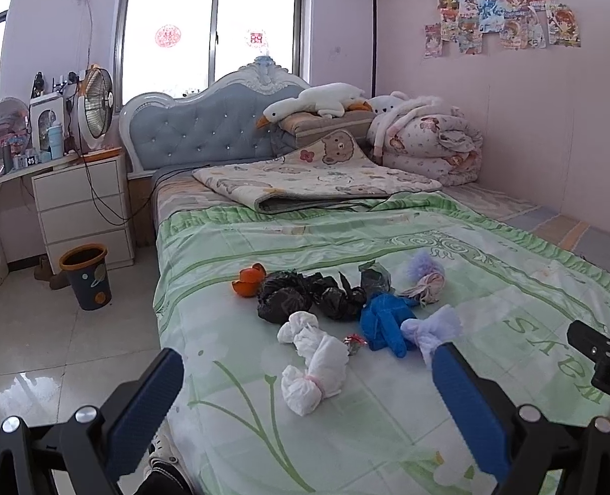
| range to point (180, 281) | 54 centimetres |
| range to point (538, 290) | 50 centimetres |
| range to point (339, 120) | 182 centimetres |
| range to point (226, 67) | 206 centimetres |
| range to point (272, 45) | 215 centimetres |
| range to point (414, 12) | 183 centimetres |
